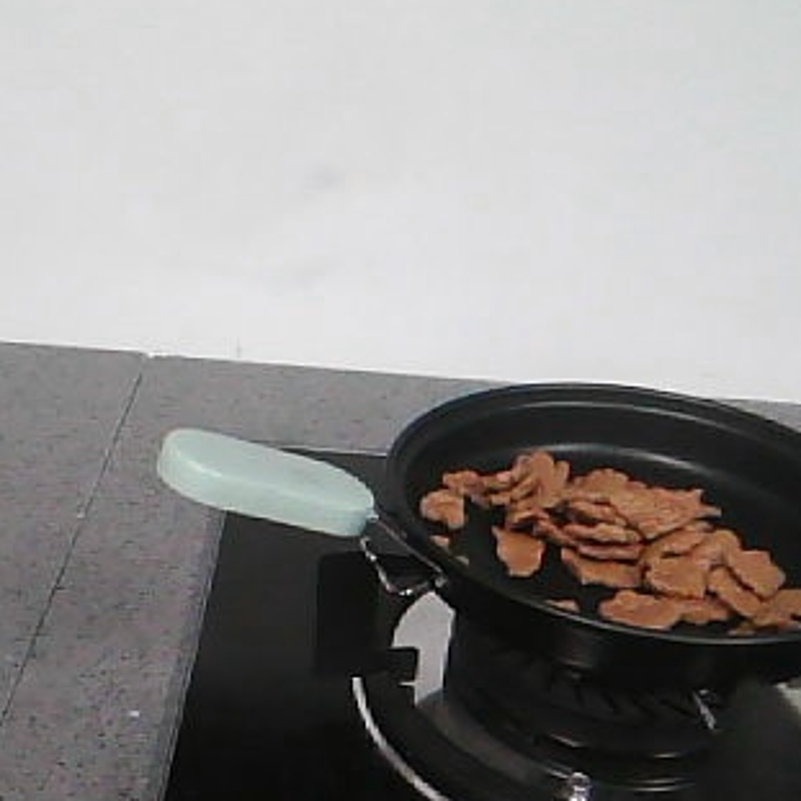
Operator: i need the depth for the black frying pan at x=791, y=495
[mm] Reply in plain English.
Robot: The camera sees the black frying pan at x=791, y=495 at a depth of 451 mm.
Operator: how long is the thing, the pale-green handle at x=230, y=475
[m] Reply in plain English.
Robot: Measured end to end, the pale-green handle at x=230, y=475 is approximately 0.063 m.
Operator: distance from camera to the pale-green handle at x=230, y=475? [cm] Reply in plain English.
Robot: The estimated depth of the pale-green handle at x=230, y=475 from the camera is 34.1 cm.
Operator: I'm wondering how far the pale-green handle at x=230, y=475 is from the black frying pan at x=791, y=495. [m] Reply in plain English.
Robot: The real-world distance between the black frying pan at x=791, y=495 and the pale-green handle at x=230, y=475 is approximately 0.221 m.
